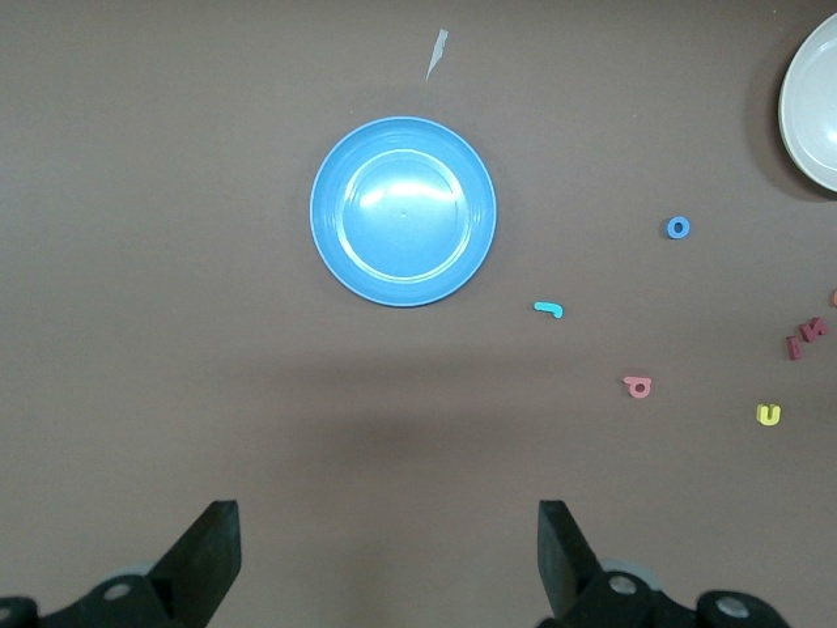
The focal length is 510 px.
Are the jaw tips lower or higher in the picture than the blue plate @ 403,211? Lower.
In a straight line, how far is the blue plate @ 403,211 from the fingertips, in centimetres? Around 43.1 cm.
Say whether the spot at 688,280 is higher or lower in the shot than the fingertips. Higher.
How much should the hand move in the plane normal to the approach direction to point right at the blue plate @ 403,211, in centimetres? Left 1.1 cm; up 14.6 cm.
